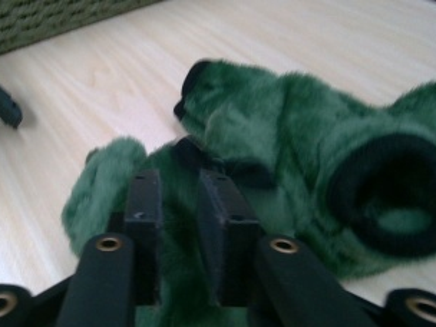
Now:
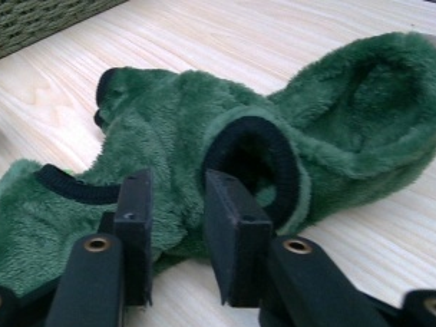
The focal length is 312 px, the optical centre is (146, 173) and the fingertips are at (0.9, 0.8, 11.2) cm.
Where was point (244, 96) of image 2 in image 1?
[358, 107]
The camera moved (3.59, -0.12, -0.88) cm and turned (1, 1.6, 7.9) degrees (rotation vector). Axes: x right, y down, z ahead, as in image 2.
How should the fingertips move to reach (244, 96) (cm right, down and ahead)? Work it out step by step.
In image 1: (358, 107)
Lens distortion: small
Corrected for the turn = (358, 107) rotated by (-1, -1.6, -7.9) degrees = (334, 87)
Disparity in x = 334 − 244 = 90 px
Pixels from centre = 334 − 146 = 188 px
Depth = (focal length × move right − pixels from centre × move ahead) ÷ disparity = (312 × 3.59 − 188 × (-0.88)) ÷ 90 = (1120.08 − (-165.44)) ÷ 90 = 1285.52 ÷ 90 = 14.3 cm
Right of the camera = (x − centre x) × depth ÷ focal length = (244 − 146) × 14.3 ÷ 312 = 4.5 cm
Down from the camera = (y − centre y) × depth ÷ focal length = (96 − 173) × 14.3 ÷ 312 = -3.5 cm
Offset = (right, down, depth) − fingertips = (4.5, -3.5, 14.3) − (0.9, 0.8, 11.2) = (3.6, -4.3, 3.1) cm
Between the fingers? no
